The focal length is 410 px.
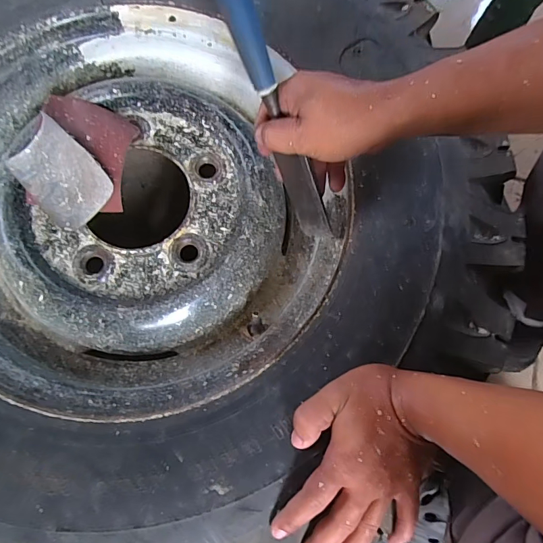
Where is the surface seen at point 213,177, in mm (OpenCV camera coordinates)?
(-64, -100, 446)

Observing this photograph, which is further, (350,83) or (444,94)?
(350,83)

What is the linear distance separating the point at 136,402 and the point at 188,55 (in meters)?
0.40

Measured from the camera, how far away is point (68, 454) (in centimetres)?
31.9

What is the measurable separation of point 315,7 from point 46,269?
39.0 cm

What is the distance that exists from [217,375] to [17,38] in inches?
16.70

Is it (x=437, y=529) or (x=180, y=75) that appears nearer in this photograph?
(x=437, y=529)

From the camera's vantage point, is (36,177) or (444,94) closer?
(444,94)

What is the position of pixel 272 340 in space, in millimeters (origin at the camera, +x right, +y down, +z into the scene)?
(1, 67, 383)

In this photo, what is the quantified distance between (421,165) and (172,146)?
0.856ft

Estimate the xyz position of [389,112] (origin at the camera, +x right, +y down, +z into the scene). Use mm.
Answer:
(85, -115, 304)

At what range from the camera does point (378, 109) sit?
0.31 metres

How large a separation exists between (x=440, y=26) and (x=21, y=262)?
0.79 meters

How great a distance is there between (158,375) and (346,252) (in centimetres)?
22.5

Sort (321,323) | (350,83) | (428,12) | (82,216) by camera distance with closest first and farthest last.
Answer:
(350,83), (321,323), (82,216), (428,12)

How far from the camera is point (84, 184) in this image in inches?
16.26

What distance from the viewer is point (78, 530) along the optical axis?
29.2 cm

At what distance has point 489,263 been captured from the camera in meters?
0.39

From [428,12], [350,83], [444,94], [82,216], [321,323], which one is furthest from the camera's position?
[428,12]

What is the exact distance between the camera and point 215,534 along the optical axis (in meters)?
0.30

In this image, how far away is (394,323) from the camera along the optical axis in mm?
358

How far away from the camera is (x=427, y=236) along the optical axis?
0.38m

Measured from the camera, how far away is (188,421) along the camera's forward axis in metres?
0.34
